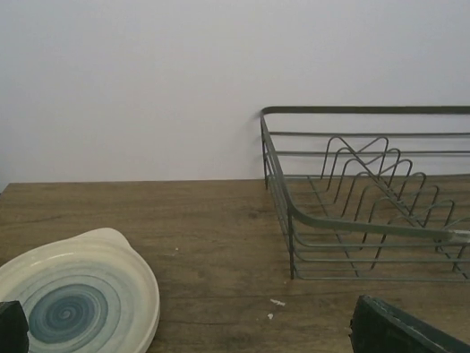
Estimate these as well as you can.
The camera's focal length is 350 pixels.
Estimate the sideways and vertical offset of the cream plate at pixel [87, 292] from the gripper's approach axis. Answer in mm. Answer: 105 mm left / 175 mm down
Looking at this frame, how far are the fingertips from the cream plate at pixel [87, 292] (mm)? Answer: Approximately 296 mm
